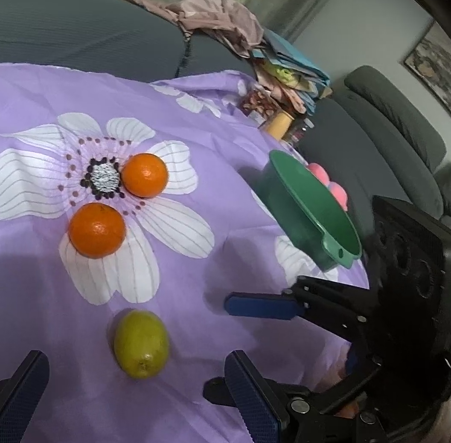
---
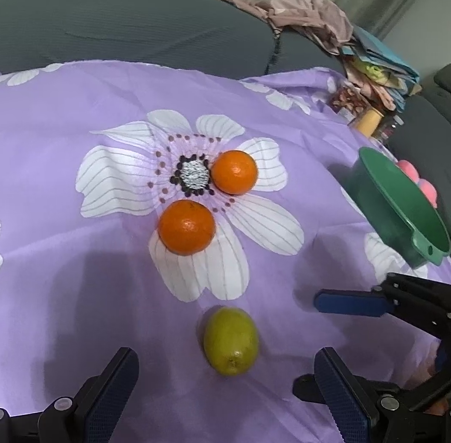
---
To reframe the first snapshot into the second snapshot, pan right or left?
Left

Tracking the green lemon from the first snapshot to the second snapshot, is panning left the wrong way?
Yes

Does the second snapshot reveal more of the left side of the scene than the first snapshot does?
Yes

